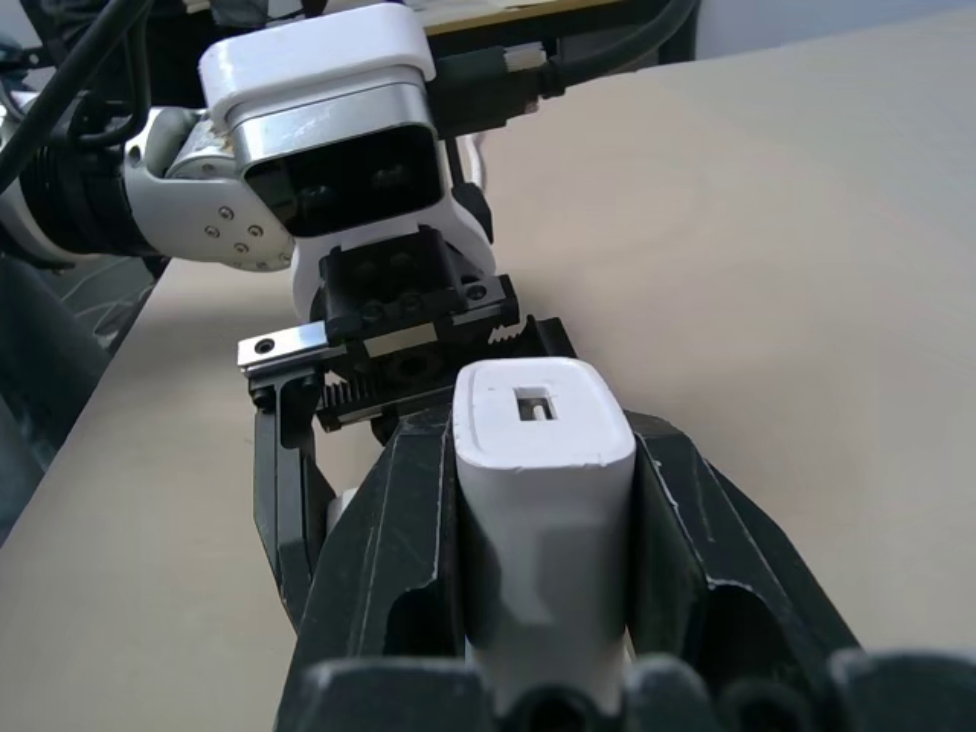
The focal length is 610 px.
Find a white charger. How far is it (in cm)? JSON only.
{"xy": [543, 438], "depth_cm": 7.2}
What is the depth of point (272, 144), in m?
0.114
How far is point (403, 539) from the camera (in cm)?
6.1
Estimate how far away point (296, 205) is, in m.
0.133
